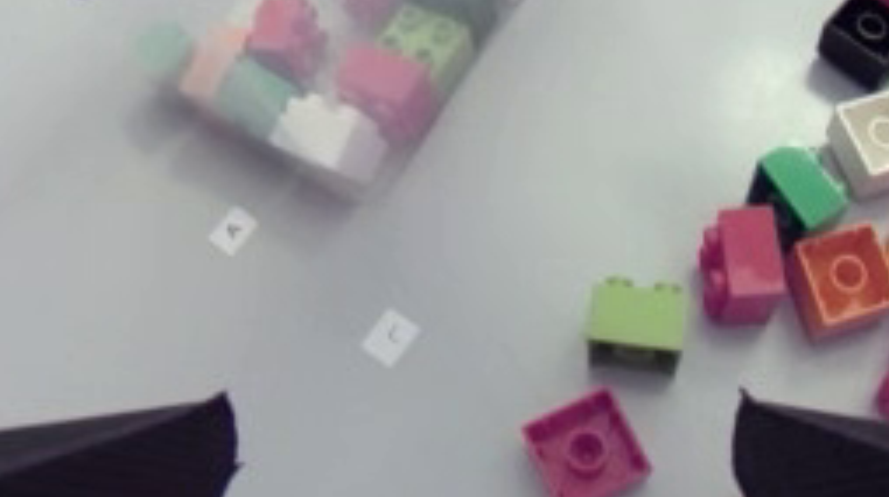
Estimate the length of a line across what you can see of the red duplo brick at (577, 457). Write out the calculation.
Real size: about 3.5 cm
Endpoints: (535, 477), (631, 433)
Size in the image = sqrt((631 - 535)^2 + (477 - 433)^2) = 106 px
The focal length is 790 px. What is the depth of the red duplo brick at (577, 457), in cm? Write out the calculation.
Depth = focal length * real size / size in the image = 790 * 3.5 / 106 = 26.1 cm
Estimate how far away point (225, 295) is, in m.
0.306
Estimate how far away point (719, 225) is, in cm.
25.8
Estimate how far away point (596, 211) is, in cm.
29.9
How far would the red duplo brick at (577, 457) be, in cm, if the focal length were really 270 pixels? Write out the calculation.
Depth = focal length * real size / size in the image = 270 * 3.5 / 106 = 8.9 cm
